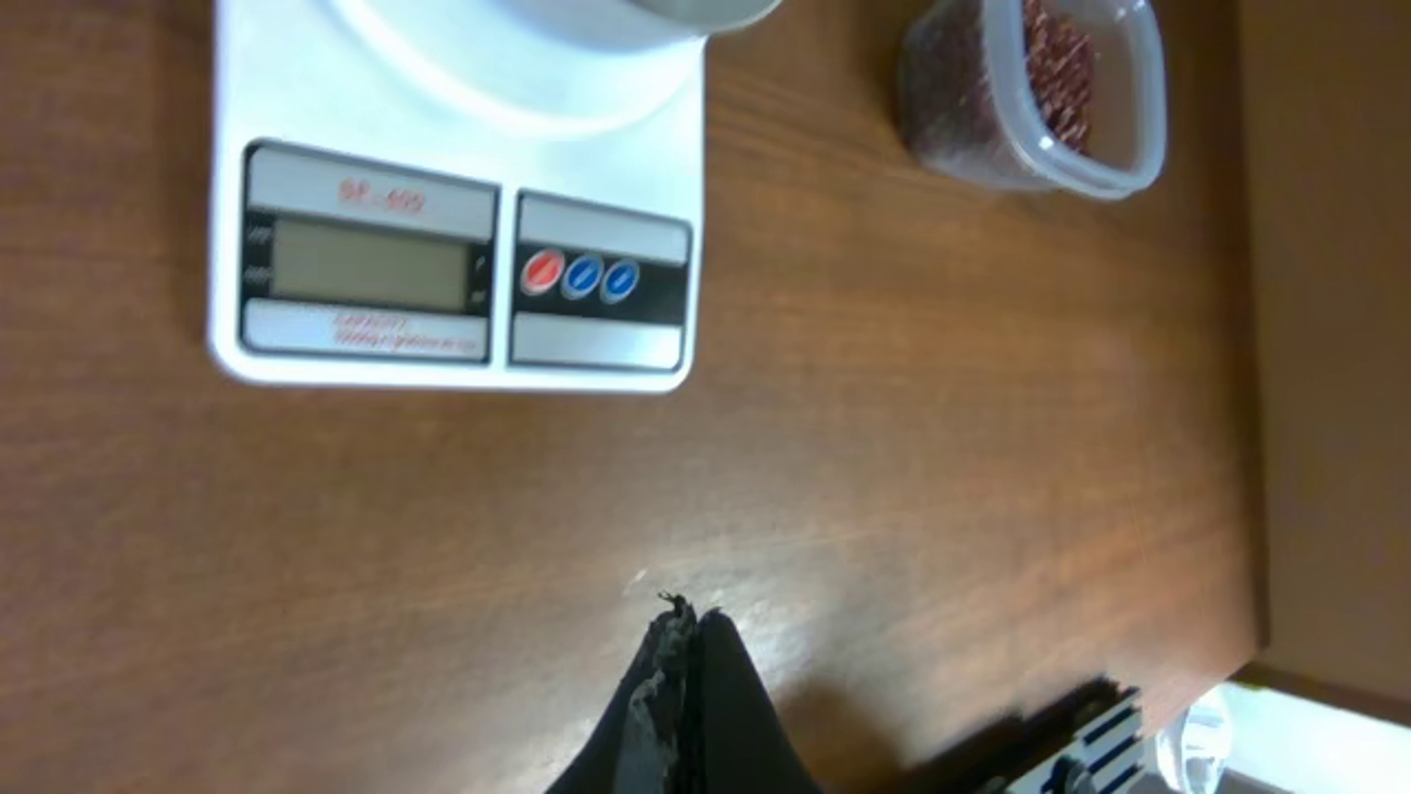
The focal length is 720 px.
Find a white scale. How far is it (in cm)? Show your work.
Location: (464, 135)
Edge pixels: (211, 187), (703, 197)
Size in pixels = sqrt((703 - 211)**2 + (197 - 187)**2) = 492 px
True size ~ 15.4 cm
Distance = focal length * true size / size in pixels = 720 * 15.4 / 492 = 22.5 cm
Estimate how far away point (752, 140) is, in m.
0.316
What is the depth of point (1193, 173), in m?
0.623
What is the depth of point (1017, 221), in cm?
44.5
